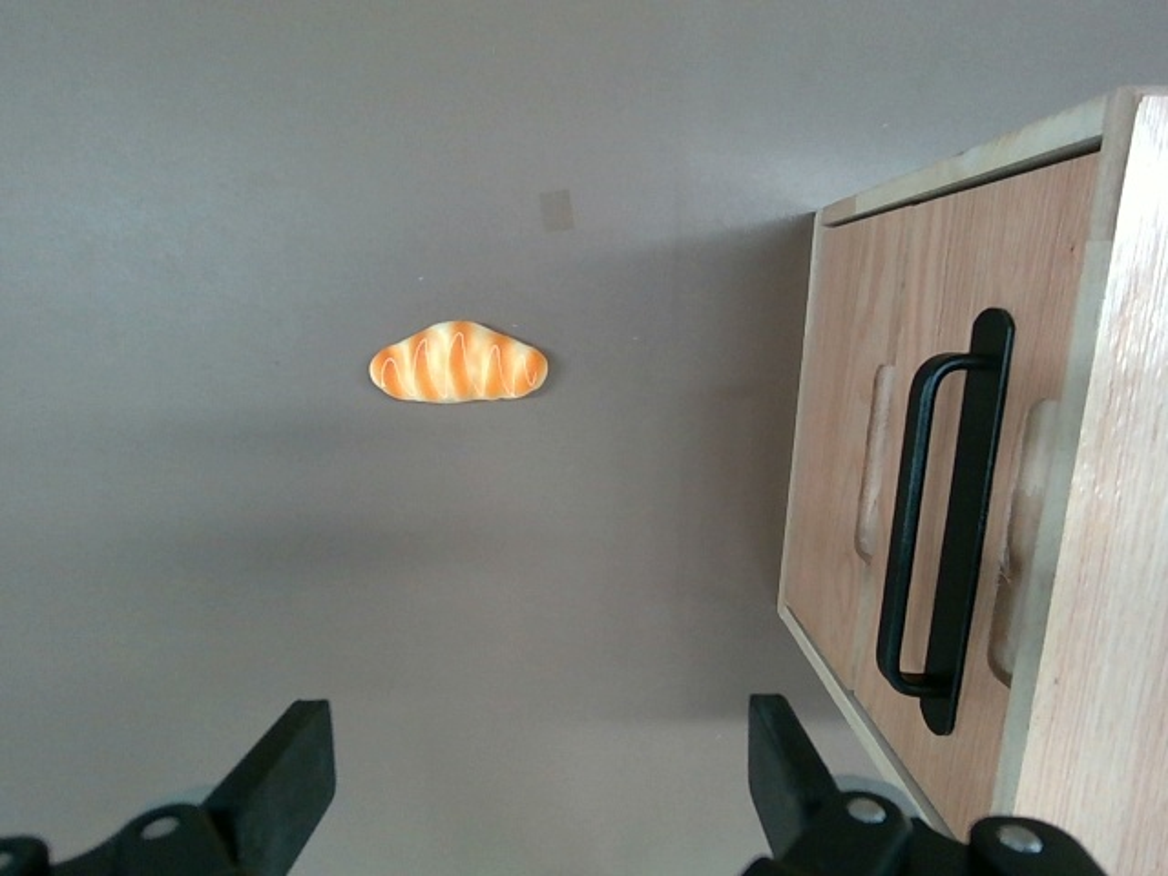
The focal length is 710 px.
The physical length of the toy croissant near (457, 364) comes to roughly 5.3 in.
The estimated width of the toy croissant near (457, 364) is 2.4 in.
From the viewpoint of this photo, the toy croissant near (457, 364) is 21.2 in away.
